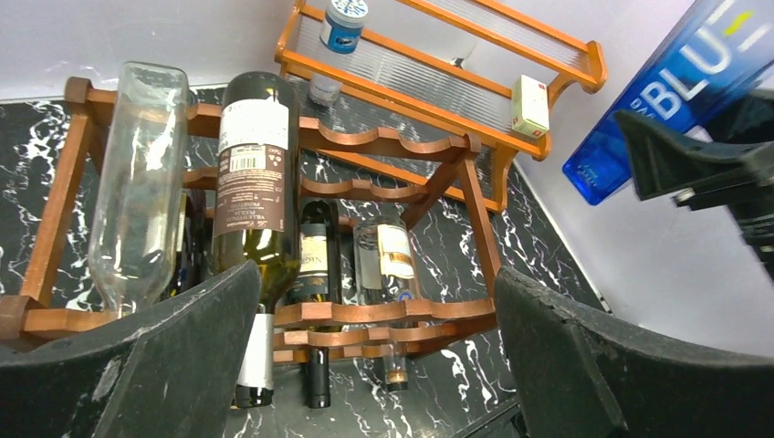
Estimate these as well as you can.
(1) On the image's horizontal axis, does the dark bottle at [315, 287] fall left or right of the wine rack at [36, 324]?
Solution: Right
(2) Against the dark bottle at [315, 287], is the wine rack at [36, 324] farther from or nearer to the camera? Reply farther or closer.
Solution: Closer
